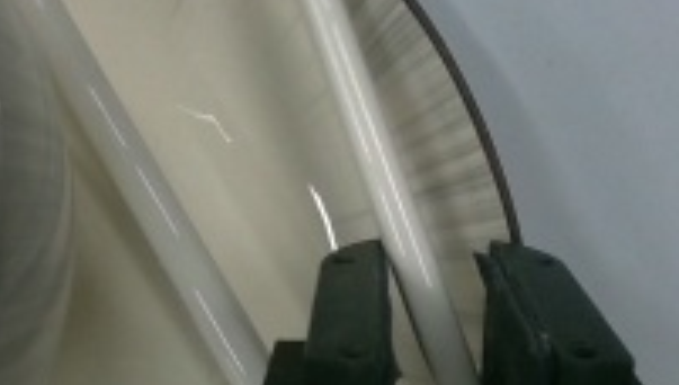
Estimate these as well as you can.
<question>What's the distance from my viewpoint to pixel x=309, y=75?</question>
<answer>106 millimetres</answer>
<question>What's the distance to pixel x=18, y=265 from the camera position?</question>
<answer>73 millimetres</answer>
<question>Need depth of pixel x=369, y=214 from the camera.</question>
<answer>104 millimetres</answer>
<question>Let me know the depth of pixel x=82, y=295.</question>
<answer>110 millimetres</answer>
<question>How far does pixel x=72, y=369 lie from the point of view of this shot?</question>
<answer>109 millimetres</answer>
